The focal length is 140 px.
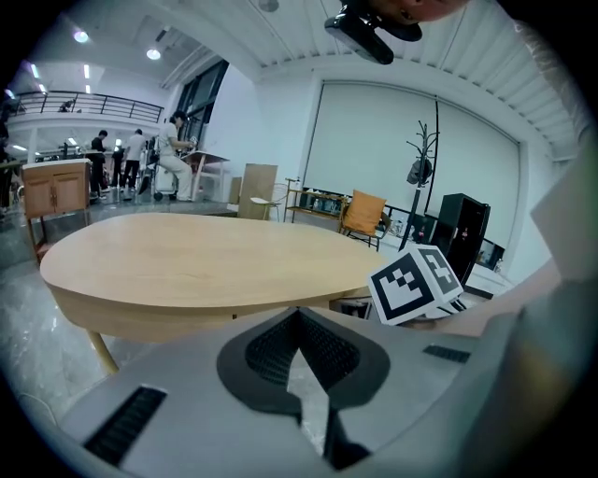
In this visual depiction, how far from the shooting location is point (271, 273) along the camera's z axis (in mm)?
240

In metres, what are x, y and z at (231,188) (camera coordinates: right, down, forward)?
(-1.194, -0.901, 2.318)

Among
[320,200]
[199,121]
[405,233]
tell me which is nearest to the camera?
[405,233]

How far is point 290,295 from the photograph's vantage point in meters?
0.19

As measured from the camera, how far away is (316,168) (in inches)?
76.91

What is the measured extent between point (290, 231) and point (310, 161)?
183.2 centimetres

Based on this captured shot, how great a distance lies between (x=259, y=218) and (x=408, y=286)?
221.2cm

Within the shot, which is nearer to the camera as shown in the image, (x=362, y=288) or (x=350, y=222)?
(x=362, y=288)

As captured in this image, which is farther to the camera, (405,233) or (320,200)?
(320,200)

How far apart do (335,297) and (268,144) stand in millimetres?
2381

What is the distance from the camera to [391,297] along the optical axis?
0.397ft

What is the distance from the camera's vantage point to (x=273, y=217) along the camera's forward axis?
2166 millimetres

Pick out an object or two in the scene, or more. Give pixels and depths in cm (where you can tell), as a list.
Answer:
- coat stand (425,158)
- orange chair (363,214): 147.8 cm

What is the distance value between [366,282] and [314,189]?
1.95 metres

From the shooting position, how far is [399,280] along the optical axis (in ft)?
0.40

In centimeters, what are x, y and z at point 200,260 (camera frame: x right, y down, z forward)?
(-17.6, 4.1, 22.4)

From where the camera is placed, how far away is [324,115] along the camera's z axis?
5.681 feet

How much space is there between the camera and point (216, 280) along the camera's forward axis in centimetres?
18.7
